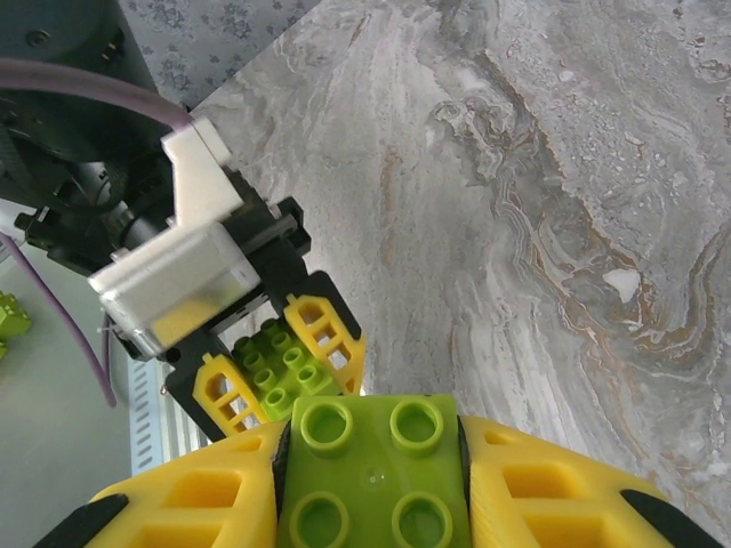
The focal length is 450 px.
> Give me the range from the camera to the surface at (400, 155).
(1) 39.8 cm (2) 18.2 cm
(1) 39.8 cm
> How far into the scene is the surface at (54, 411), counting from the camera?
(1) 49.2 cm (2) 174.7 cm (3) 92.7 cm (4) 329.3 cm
(1) 49.2 cm
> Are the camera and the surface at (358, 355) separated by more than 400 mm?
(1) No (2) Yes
(1) No
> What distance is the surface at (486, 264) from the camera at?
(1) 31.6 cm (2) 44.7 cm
(1) 31.6 cm
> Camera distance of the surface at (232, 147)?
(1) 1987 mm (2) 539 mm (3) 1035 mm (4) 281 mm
(2) 539 mm
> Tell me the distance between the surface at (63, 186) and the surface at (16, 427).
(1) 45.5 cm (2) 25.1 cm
(1) 45.5 cm
